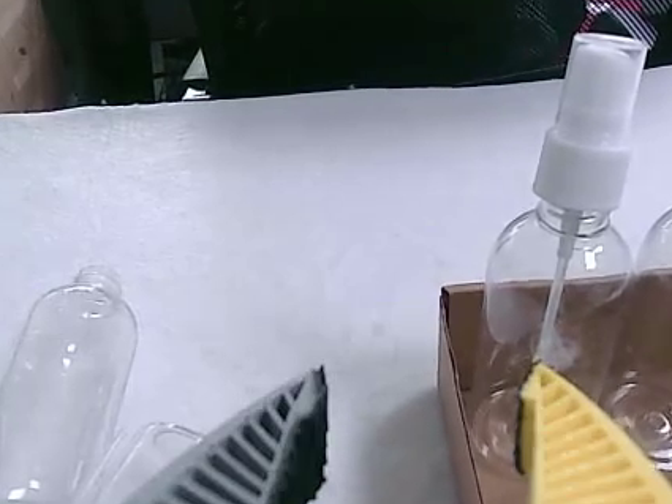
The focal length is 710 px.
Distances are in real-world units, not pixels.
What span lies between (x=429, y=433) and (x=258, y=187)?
0.183 meters

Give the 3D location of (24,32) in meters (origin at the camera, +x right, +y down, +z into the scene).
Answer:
(-0.511, -0.362, 1.211)

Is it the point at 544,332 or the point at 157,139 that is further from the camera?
the point at 157,139

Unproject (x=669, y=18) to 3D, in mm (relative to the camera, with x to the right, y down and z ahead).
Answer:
(281, -197, 587)

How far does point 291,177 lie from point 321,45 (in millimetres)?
248

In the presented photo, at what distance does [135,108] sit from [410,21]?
0.244 m

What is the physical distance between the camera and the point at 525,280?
0.649ft

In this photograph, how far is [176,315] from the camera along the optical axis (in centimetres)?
31.9

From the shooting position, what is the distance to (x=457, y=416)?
22.6 cm

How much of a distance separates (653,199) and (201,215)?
0.781 feet

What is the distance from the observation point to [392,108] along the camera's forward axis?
1.499 feet

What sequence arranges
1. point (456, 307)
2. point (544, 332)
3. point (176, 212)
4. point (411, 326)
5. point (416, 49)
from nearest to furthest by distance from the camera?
point (544, 332) < point (456, 307) < point (411, 326) < point (176, 212) < point (416, 49)

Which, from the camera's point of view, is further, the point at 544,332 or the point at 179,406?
the point at 179,406

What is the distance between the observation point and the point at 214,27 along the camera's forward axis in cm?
61.4

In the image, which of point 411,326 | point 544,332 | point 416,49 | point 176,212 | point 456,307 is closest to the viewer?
point 544,332

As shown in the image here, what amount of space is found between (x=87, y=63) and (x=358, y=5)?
1.083 m

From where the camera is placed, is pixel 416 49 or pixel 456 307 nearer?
pixel 456 307

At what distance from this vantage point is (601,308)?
20.6 cm

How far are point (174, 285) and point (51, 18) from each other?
1.180 m

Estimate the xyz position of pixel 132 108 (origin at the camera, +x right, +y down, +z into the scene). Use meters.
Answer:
(-0.130, -0.092, 0.466)

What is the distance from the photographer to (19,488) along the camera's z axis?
25.2cm

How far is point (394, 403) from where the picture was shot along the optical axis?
275 mm

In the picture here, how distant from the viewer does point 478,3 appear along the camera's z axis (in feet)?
1.875
